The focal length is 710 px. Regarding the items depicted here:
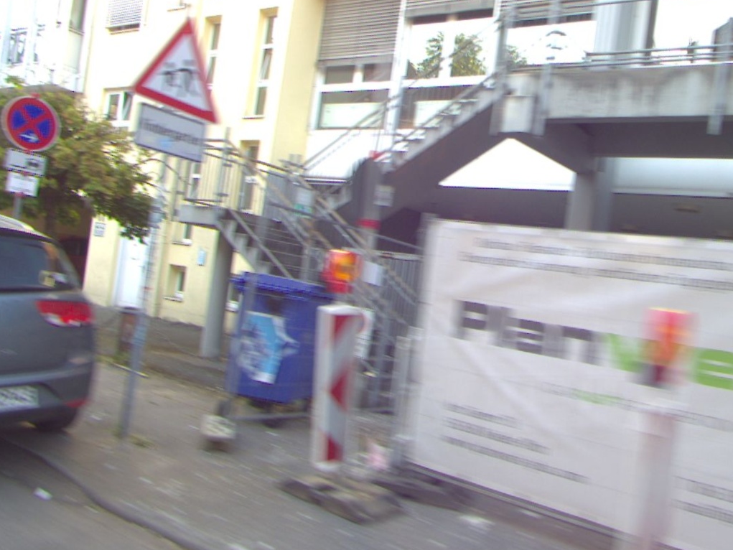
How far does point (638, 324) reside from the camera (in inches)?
158

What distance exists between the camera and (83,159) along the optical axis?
11.7 metres

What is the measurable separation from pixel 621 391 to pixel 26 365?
3768 mm

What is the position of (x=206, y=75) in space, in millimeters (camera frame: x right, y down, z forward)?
(-1245, -1543, 6094)

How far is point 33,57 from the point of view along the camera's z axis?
20947 mm

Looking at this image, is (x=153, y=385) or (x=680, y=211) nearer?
(x=153, y=385)

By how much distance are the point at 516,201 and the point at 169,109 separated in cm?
977

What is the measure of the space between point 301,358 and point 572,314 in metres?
3.19

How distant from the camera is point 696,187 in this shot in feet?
34.1

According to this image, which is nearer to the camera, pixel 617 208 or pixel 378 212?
pixel 378 212

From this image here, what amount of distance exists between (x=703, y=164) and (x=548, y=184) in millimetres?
2701

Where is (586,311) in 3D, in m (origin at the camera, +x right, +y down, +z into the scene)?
(1.37, 0.22, 4.25)

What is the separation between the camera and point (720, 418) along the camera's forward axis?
3.66 metres

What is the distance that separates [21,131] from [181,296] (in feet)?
28.8

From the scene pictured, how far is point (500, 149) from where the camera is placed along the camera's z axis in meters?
12.8

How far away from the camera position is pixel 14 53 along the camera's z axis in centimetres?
2200

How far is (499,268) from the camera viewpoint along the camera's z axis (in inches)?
186

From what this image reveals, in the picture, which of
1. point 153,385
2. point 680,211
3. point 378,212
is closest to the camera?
point 378,212

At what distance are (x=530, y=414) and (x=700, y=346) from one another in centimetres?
120

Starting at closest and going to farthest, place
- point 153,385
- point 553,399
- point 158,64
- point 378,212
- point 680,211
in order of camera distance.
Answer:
point 553,399
point 378,212
point 158,64
point 153,385
point 680,211

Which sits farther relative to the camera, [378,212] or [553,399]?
[378,212]

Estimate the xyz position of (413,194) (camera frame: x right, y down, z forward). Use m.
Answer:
(0.80, -1.25, 11.58)

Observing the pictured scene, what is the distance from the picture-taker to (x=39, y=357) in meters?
5.01
